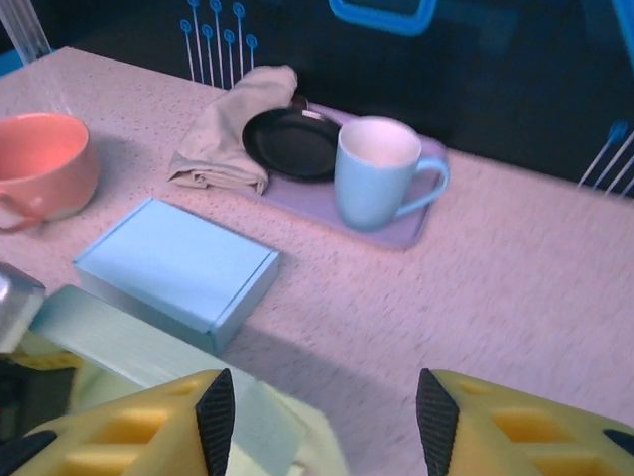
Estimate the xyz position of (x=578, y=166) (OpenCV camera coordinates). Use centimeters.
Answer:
(35.4, -9.6, 52.8)

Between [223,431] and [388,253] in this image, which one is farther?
[388,253]

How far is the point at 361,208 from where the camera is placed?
0.414m

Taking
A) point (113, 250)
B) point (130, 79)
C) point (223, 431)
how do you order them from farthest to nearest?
point (130, 79), point (113, 250), point (223, 431)

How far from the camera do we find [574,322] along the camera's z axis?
0.391 m

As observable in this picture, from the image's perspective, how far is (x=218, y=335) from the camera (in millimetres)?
317

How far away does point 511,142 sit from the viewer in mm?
540

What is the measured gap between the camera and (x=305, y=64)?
0.571 m

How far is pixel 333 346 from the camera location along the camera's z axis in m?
0.355

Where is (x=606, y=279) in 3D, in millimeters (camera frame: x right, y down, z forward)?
(322, 47, 432)

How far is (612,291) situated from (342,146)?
333 mm

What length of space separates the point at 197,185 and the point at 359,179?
203 millimetres

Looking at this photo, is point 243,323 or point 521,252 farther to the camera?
point 521,252

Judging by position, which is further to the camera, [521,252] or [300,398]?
[521,252]

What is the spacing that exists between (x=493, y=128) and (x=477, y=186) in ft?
0.279

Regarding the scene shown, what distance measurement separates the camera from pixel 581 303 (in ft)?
1.337

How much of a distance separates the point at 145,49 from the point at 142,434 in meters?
0.721

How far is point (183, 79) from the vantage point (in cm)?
66.0

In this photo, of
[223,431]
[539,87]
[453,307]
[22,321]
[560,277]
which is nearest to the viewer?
[223,431]

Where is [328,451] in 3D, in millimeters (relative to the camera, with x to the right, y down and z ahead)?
(7, 128, 234)

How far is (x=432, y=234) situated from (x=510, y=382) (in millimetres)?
179

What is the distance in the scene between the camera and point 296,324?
36.8cm

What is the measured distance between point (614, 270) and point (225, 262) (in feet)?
1.412
